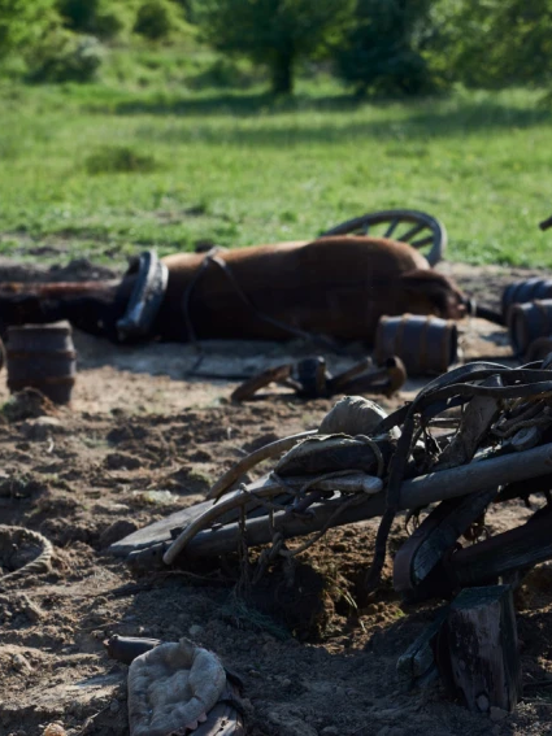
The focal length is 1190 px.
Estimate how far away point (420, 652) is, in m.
3.35
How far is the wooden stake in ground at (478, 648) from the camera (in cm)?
326.8
